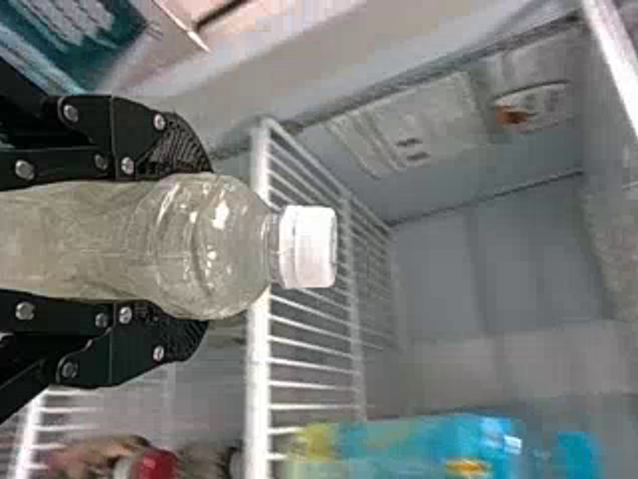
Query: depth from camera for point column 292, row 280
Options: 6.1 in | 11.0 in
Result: 6.1 in
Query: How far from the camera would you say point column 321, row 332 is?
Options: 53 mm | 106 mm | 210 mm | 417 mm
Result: 417 mm
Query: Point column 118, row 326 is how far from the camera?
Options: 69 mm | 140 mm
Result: 140 mm
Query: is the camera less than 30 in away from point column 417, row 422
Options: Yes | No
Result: Yes
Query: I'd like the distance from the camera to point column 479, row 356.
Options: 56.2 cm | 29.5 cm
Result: 56.2 cm
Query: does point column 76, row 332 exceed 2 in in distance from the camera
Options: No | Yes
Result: Yes
